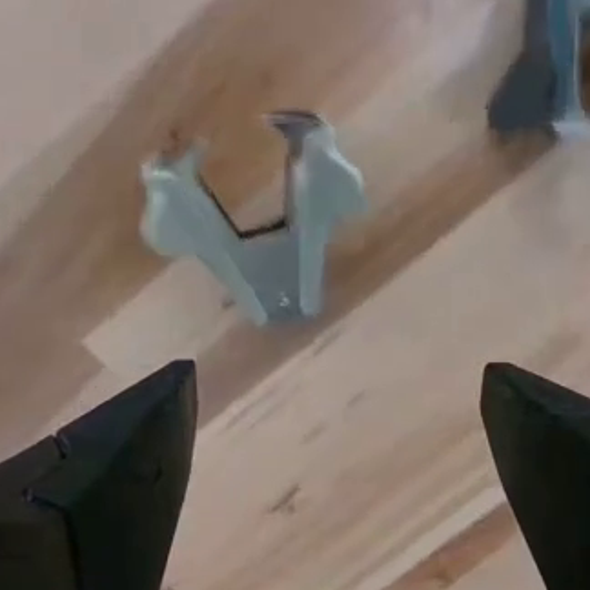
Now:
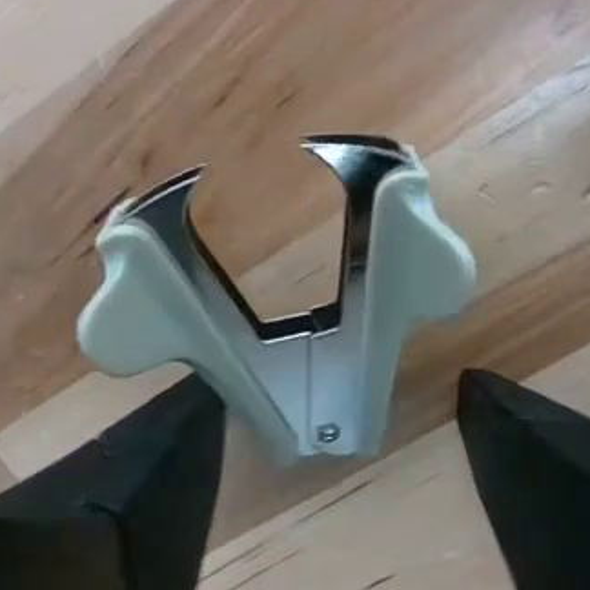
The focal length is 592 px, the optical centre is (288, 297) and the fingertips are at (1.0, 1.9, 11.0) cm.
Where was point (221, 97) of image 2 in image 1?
[218, 87]
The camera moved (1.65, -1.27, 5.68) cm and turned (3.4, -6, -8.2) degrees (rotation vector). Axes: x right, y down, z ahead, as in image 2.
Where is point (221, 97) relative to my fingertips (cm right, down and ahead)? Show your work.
Same point in image 1: (218, 87)
Lens distortion: small
With the camera's turn undone = (218, 87) rotated by (-3.4, 6, 8.2) degrees = (308, 123)
Shift in x = 308 − 221 = 87 px
Pixels from centre = 308 − 288 = 20 px
Depth = (focal length × move right − pixels from centre × move ahead) ÷ shift = (592 × 1.65 − 20 × 5.68) ÷ 87 = (976.8 − 113.6) ÷ 87 = 863.2 ÷ 87 = 9.9 cm
Right of the camera = (x − centre x) × depth ÷ focal length = (221 − 288) × 9.9 ÷ 592 = -1.1 cm
Down from the camera = (y − centre y) × depth ÷ focal length = (97 − 297) × 9.9 ÷ 592 = -3.3 cm
Offset = (right, down, depth) − fingertips = (-1.1, -3.3, 9.9) − (1.0, 1.9, 11.0) = (-2.1, -5.2, -1.1) cm
Would closing now pinch that exact spot? no
